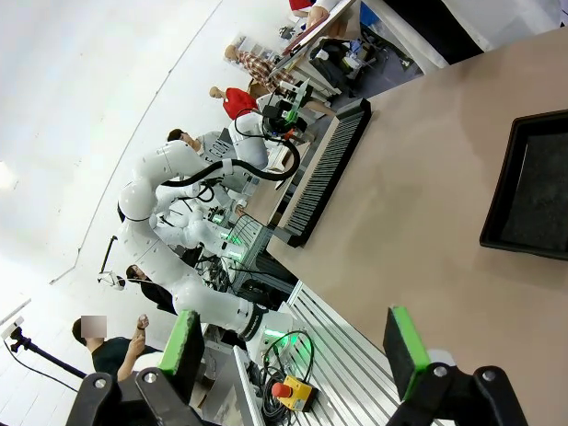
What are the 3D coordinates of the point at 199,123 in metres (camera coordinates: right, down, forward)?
(-1.323, -1.402, 4.965)

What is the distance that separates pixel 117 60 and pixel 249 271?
4271 mm

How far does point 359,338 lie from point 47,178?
18.038ft

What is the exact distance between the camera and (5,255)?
3.518 metres

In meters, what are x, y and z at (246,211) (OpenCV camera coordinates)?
(-0.311, -0.016, 2.727)

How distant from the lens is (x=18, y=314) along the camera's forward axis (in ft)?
9.074

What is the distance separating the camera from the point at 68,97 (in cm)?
423.0

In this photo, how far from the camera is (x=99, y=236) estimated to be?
4.891 metres

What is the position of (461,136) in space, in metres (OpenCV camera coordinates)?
(0.310, -0.135, 0.513)

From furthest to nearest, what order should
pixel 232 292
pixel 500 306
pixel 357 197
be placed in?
pixel 232 292
pixel 357 197
pixel 500 306

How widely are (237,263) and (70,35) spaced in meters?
4.808

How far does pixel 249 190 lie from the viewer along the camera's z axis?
307.6cm

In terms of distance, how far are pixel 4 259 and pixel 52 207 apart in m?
1.321

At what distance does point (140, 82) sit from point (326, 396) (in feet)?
16.738

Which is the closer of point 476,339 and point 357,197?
point 476,339

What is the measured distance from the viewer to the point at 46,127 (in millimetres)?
4217

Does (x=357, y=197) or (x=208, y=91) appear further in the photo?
(x=208, y=91)

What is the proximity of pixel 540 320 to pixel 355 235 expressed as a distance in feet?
1.518

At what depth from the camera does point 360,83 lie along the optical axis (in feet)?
12.702

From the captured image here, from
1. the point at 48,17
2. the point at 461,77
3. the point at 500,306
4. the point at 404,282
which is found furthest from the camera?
the point at 48,17

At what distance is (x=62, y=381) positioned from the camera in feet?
7.497

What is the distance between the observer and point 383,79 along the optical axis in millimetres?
3278

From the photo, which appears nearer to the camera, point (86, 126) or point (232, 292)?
point (232, 292)
